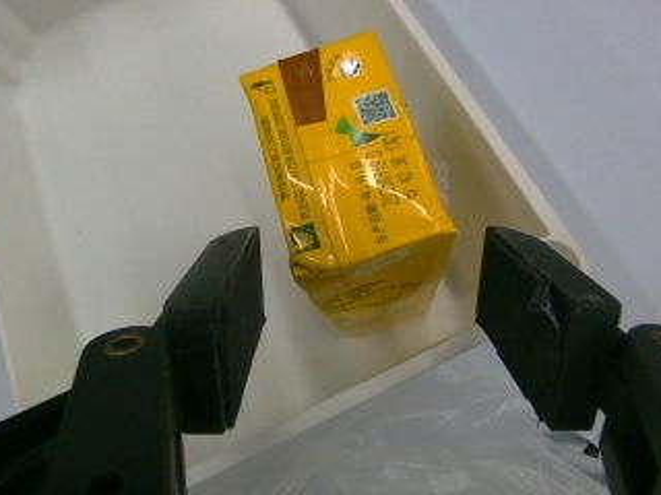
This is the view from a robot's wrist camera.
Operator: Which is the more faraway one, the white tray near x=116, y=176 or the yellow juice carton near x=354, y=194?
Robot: The more distant is the white tray.
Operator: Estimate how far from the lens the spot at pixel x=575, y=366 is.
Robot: 0.071 m from the camera.
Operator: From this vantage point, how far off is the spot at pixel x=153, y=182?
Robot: Close to 0.245 m.
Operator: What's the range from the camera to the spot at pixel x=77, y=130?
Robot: 0.263 m.
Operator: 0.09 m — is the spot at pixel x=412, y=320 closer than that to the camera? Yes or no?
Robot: No
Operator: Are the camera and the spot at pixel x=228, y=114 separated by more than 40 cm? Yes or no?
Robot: No
